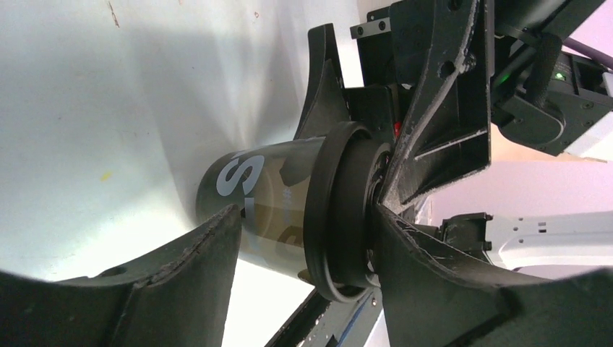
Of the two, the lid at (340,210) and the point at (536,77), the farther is the point at (536,77).
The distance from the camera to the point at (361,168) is 12 cm.
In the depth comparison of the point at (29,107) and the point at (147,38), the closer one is the point at (29,107).
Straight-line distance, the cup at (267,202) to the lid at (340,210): 3 cm.
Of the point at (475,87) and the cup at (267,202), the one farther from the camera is the point at (475,87).
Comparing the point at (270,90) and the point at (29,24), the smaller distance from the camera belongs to the point at (29,24).
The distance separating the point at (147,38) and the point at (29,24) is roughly 5 cm.
